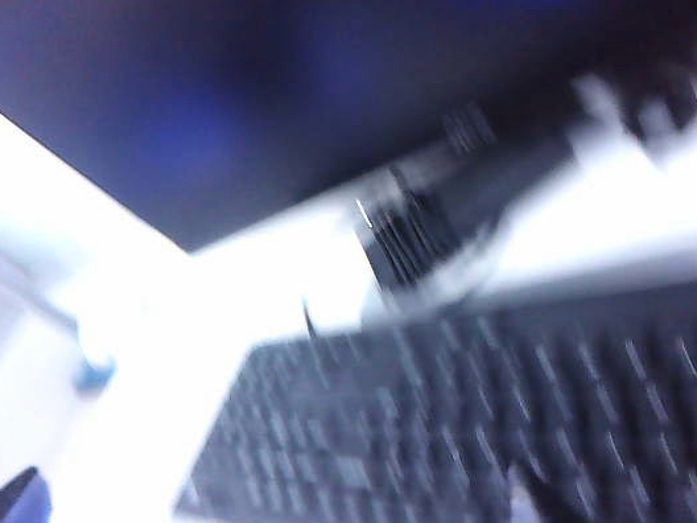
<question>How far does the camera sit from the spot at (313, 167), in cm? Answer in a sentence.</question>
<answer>The spot at (313, 167) appears at a camera distance of 36.7 cm.</answer>
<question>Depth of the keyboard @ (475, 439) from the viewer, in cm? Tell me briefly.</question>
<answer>The keyboard @ (475, 439) sits 28.0 cm from the camera.</answer>
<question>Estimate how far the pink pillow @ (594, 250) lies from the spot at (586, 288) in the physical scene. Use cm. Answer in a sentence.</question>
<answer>I don't see the pink pillow anywhere in the frame.</answer>
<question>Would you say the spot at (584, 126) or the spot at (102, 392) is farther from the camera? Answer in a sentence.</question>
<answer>Between the spot at (584, 126) and the spot at (102, 392), the one lying at greater depth is the spot at (102, 392).</answer>
